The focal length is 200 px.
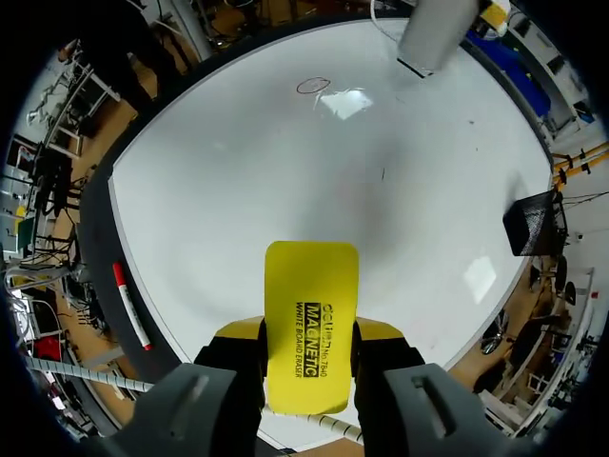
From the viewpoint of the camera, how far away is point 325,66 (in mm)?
224

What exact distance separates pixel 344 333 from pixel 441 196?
0.664ft

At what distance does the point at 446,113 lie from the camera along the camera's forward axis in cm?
21.3

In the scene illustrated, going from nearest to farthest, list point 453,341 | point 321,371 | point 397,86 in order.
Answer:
point 321,371, point 453,341, point 397,86

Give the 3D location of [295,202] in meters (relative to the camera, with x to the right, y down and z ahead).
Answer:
(-0.014, -0.031, 0.204)

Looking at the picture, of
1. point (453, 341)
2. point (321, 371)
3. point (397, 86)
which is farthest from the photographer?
point (397, 86)

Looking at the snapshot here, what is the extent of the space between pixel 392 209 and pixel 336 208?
61 mm

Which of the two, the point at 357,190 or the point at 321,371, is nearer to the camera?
the point at 321,371

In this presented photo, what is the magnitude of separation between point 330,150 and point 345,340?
0.618 ft

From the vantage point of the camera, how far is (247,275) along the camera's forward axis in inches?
7.82

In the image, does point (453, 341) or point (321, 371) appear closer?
point (321, 371)

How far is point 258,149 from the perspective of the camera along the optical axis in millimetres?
212

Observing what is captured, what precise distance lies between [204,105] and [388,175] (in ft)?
0.905

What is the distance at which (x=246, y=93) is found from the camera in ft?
0.728

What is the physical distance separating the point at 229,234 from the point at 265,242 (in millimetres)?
42

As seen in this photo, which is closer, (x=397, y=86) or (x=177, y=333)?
(x=177, y=333)

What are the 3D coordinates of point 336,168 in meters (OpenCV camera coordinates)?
(0.029, -0.070, 0.207)

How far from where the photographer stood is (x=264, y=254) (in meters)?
0.200

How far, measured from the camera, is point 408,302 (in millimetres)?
191

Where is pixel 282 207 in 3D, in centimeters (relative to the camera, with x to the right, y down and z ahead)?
(-2.8, -2.7, 20.4)

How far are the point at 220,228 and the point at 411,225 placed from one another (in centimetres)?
20.9

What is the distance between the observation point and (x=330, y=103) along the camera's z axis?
0.709ft

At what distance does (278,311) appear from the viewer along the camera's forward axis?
0.296 ft
